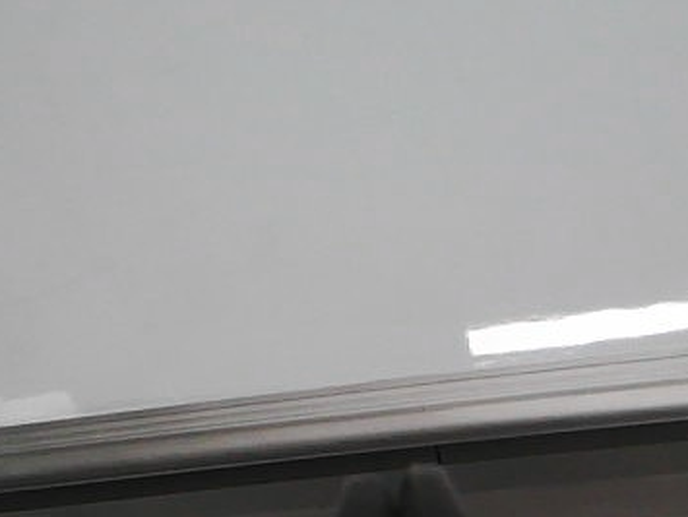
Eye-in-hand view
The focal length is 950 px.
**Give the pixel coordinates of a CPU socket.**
Not in the image.

